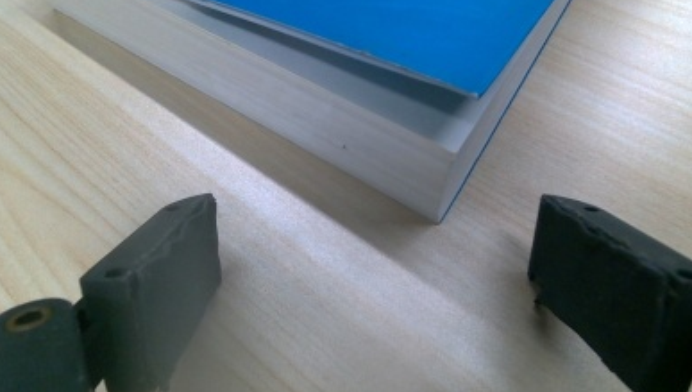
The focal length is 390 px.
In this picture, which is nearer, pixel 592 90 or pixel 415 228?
pixel 415 228

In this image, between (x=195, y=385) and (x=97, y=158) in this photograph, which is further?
(x=97, y=158)

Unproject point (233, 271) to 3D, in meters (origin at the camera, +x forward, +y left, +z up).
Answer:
(0.102, 0.030, -0.020)

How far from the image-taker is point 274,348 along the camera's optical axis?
9.3cm

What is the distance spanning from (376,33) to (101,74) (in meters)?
0.10

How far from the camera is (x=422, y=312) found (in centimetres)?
9.8

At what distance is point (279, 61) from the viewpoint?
0.317 ft

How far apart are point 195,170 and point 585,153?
12.0 centimetres

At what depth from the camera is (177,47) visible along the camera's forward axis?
11.8 cm

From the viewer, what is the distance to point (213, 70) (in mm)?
116

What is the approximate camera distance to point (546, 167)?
0.389 ft

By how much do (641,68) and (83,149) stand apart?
0.625ft

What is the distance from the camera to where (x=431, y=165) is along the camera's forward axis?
9.1 cm

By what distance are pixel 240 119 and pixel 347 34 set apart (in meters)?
0.05

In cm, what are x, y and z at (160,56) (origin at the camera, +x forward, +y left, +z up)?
(12.9, 6.3, 4.7)

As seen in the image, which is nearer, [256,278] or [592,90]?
[256,278]

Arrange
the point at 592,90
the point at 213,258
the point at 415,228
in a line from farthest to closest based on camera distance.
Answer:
1. the point at 592,90
2. the point at 415,228
3. the point at 213,258

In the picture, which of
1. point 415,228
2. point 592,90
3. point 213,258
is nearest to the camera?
point 213,258

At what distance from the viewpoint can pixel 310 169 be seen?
117 millimetres

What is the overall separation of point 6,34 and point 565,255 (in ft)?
0.64

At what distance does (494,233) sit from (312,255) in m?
0.05

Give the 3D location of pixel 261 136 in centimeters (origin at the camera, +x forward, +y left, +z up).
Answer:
(12.2, 2.7, 1.9)

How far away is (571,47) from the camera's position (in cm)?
14.4
